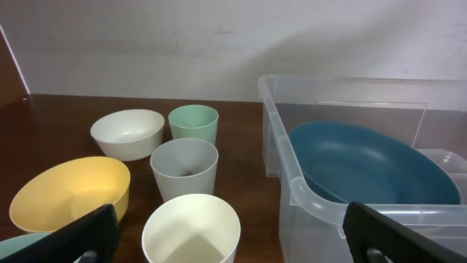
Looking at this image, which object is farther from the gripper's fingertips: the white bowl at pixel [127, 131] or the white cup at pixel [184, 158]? white bowl
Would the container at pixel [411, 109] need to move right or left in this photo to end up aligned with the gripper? left
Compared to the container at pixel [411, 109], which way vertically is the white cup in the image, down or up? down
